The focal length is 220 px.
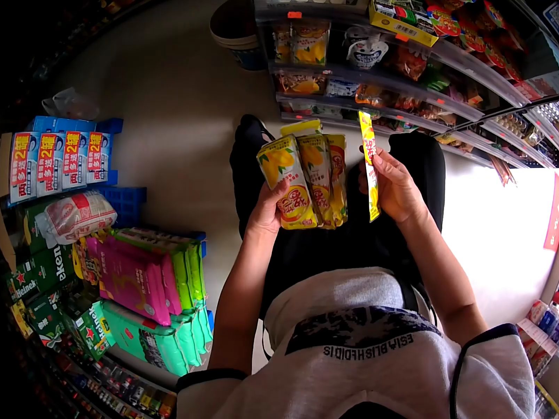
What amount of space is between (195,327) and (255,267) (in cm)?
68.3

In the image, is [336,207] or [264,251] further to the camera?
[264,251]

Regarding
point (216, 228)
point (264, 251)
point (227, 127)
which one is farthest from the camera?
point (216, 228)

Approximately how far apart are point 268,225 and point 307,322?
187 millimetres

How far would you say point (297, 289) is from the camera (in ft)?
1.154

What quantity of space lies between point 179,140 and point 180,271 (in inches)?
24.37

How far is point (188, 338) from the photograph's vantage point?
0.759 m

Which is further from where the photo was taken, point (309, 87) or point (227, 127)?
point (227, 127)

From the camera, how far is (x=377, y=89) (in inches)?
20.51

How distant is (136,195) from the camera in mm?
960

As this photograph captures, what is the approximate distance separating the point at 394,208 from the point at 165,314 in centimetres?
86.4

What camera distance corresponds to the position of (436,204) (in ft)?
1.245

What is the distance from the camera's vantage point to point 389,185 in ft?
1.024

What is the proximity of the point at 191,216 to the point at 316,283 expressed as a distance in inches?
34.53

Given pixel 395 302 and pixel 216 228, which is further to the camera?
pixel 216 228

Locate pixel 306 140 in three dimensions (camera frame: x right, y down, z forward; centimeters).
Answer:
(4.0, -10.9, 32.6)

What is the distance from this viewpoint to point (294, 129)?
350 mm

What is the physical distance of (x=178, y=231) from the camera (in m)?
1.021

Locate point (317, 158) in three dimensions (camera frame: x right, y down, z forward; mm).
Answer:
(56, -78, 318)

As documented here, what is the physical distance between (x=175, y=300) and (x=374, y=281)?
765 mm

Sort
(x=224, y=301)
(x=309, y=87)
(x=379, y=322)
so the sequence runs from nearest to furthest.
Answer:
(x=379, y=322), (x=224, y=301), (x=309, y=87)

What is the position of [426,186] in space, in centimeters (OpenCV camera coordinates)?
(32.1, -5.6, 39.4)

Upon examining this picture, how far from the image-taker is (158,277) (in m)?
0.672
